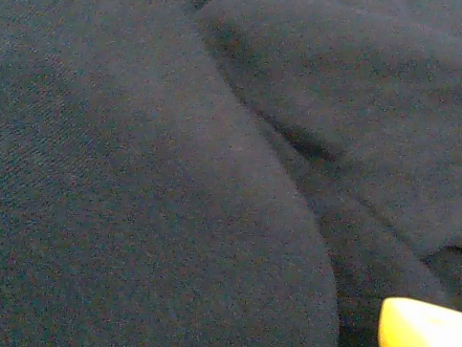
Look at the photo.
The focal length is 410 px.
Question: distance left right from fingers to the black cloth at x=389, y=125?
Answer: Right 5.8 centimetres

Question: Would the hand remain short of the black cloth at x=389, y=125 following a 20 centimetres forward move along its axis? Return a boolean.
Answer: False

